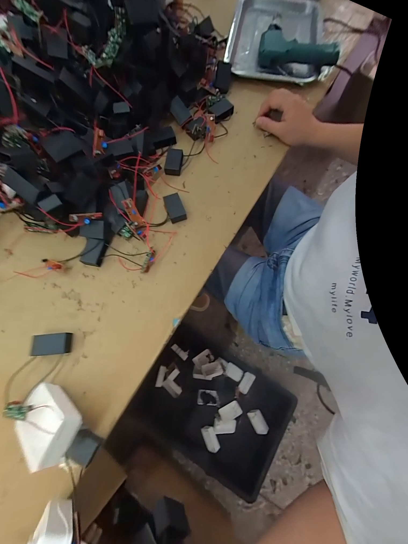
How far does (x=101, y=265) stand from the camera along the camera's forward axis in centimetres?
35.4

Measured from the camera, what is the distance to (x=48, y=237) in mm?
364

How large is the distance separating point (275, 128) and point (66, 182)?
0.388m

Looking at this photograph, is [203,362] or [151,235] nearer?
[151,235]

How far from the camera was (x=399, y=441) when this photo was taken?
166mm

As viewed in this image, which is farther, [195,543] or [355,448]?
[195,543]

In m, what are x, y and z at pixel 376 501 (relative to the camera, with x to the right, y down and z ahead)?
(0.148, 0.197, 0.184)

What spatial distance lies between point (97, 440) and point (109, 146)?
1.423ft

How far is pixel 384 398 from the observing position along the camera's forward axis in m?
0.182

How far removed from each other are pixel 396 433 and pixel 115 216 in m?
0.418

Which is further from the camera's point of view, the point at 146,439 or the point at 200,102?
the point at 146,439

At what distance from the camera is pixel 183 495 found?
0.737 m

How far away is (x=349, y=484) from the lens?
0.204 m

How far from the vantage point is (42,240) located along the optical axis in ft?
1.189

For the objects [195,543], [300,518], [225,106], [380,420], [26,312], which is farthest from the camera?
[195,543]

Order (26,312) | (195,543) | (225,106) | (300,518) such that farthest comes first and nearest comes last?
(195,543) → (225,106) → (26,312) → (300,518)

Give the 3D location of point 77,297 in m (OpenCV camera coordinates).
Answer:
(-0.201, 0.040, 0.340)

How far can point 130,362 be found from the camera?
12.42 inches

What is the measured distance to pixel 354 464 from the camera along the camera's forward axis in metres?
0.195

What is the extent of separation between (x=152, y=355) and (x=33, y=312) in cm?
20.0

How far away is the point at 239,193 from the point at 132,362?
341 mm

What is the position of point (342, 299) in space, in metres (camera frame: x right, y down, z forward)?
(0.149, 0.030, 0.231)

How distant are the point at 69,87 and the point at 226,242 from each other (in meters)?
0.344
